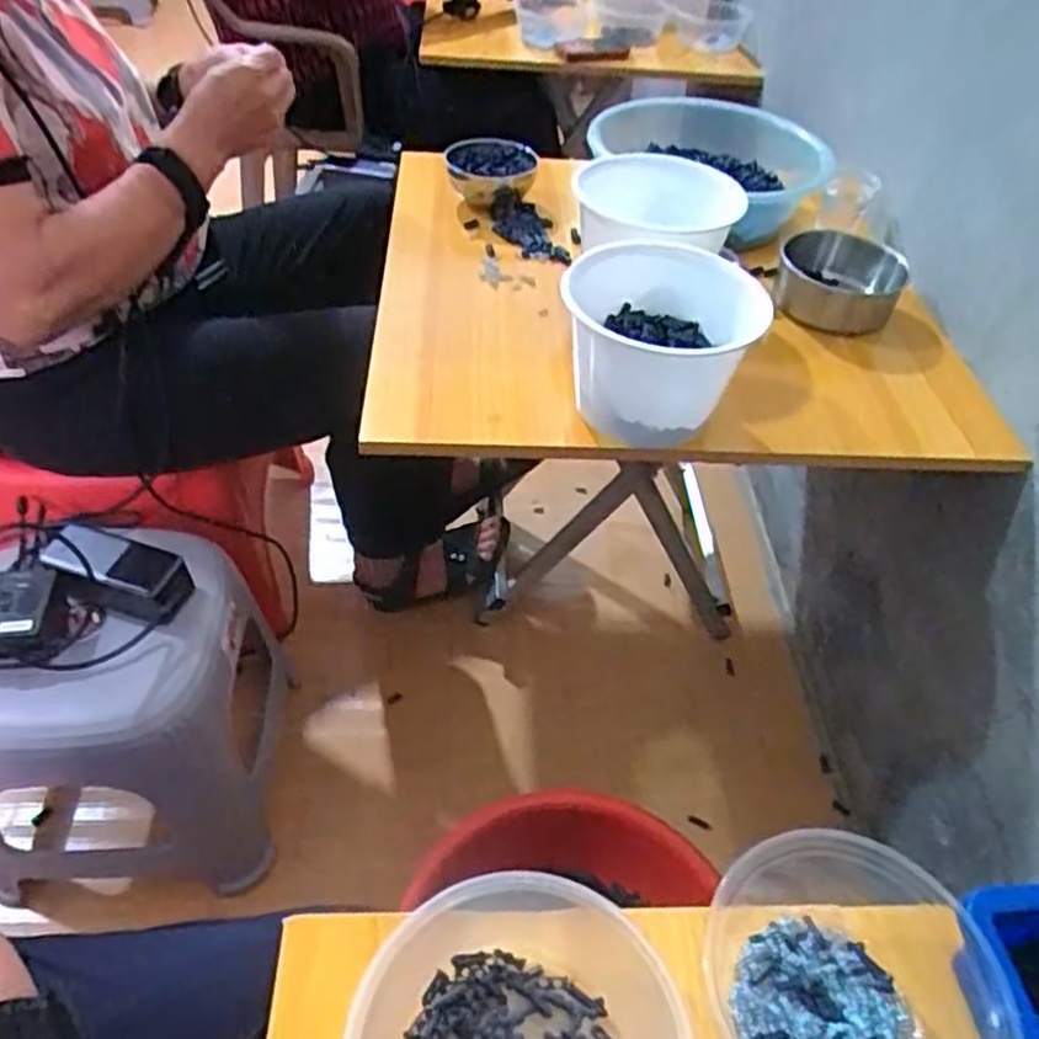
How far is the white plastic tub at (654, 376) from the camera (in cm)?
70.0
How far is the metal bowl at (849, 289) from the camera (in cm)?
88.3
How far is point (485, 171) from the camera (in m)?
1.012
